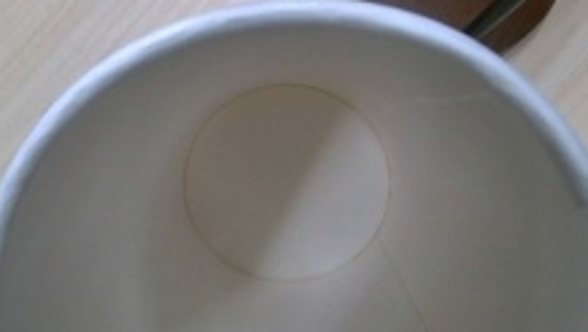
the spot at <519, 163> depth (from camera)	7.9 cm
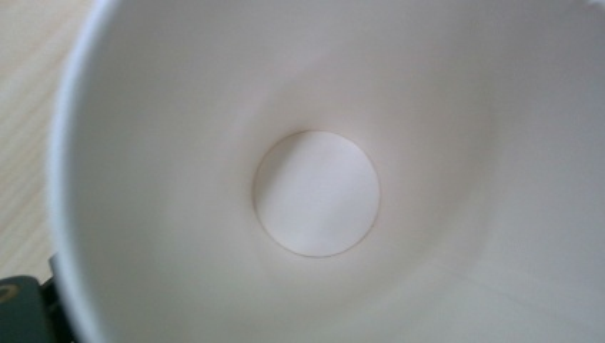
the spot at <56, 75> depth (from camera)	15.2 cm
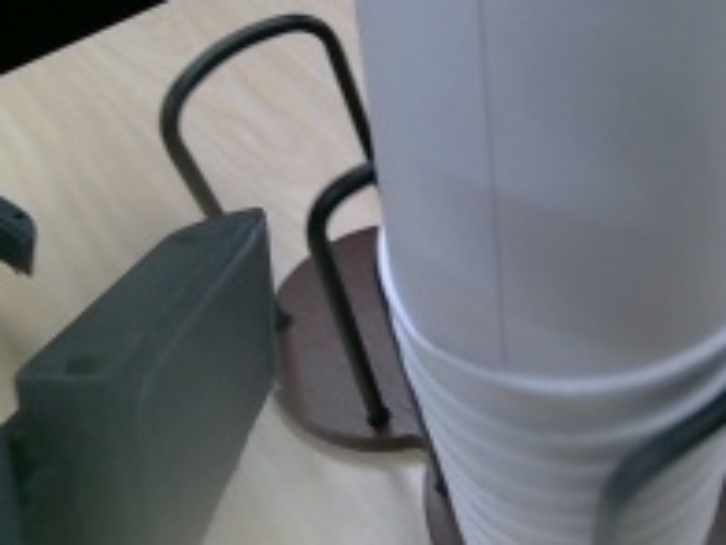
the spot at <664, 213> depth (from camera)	12.0 cm
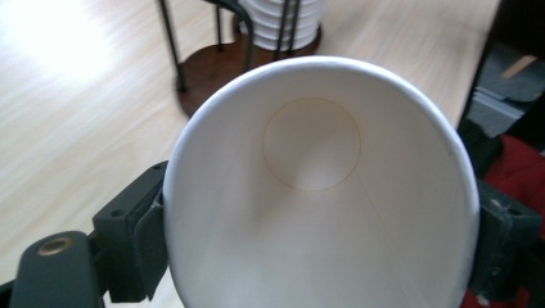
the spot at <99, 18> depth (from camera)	30.5 cm
